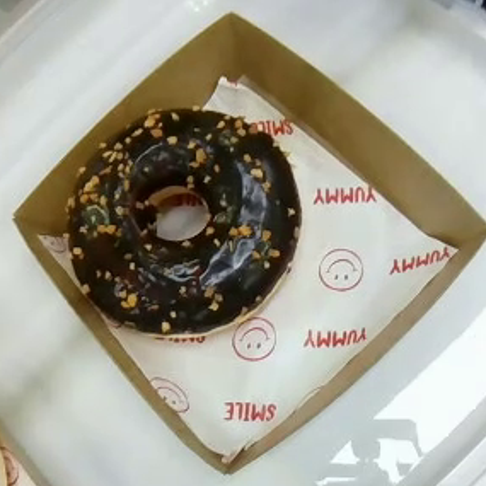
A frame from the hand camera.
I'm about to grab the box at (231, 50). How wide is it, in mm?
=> 146mm.
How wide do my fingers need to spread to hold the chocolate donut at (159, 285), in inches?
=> 3.5in.
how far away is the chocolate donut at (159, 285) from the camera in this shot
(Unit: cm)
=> 22.4cm.
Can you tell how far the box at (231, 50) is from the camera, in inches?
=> 9.7in.
